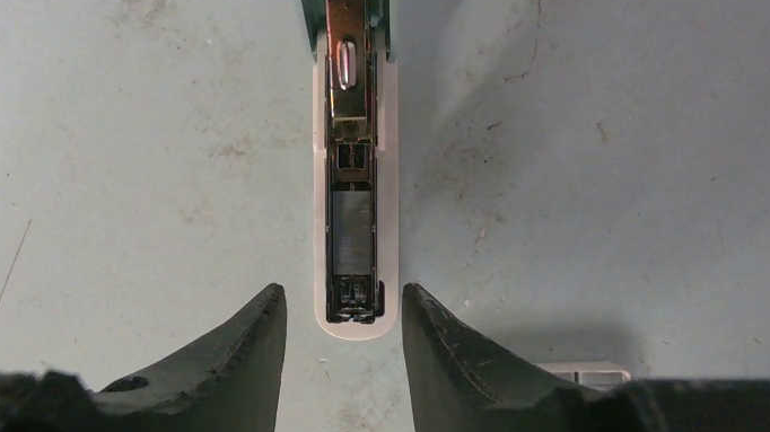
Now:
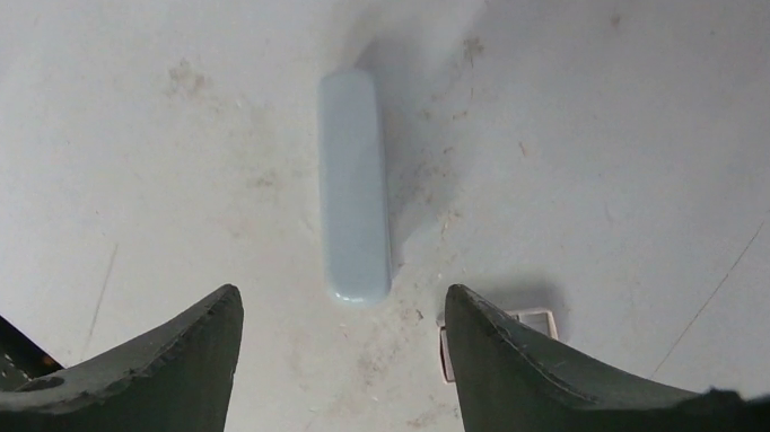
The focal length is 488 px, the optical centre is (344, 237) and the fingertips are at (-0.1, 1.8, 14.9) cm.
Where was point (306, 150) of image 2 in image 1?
[294, 111]
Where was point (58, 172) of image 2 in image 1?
out of view
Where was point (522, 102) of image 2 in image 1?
[607, 65]
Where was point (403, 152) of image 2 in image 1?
[430, 125]
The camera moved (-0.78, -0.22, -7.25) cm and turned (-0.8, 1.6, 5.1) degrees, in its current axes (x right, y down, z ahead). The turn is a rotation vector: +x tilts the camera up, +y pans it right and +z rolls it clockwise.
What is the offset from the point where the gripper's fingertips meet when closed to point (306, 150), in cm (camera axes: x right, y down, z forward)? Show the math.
Same point in image 1: (294, 111)
Lens distortion: small
Corrected for the turn = (294, 111) rotated by (0.8, -1.6, -5.1) degrees = (269, 109)
Disparity in y = 109 − 150 = -41 px
Pixels from centre = 109 − 237 = -128 px
Depth = (focal length × move down − pixels from centre × move ahead) ÷ disparity = (488 × (-0.22) − (-128) × (-7.25)) ÷ (-41) = (-107.36 − 928) ÷ (-41) = -1035.36 ÷ (-41) = 25.3 cm
Right of the camera = (x − centre x) × depth ÷ focal length = (306 − 344) × 25.3 ÷ 488 = -2.0 cm
Down from the camera = (y − centre y) × depth ÷ focal length = (150 − 237) × 25.3 ÷ 488 = -4.5 cm
From the fingertips = (right, down, depth) − fingertips = (-2.0, -4.5, 25.3) − (-0.1, 1.8, 14.9) = (-1.9, -6.3, 10.4) cm
Between the fingers? no
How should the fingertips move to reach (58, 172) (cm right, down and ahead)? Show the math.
Same point in image 1: out of view, so can't triangulate
Estimated depth ≈ 25.9 cm
Right of the camera = (x − centre x) × depth ÷ focal length = (58 − 344) × 25.9 ÷ 488 = -15.2 cm
Down from the camera = (y − centre y) × depth ÷ focal length = (172 − 237) × 25.9 ÷ 488 = -3.4 cm
From the fingertips = (right, down, depth) − fingertips = (-15.2, -3.4, 25.9) − (-0.1, 1.8, 14.9) = (-15.1, -5.2, 11.0) cm
Between the fingers? no
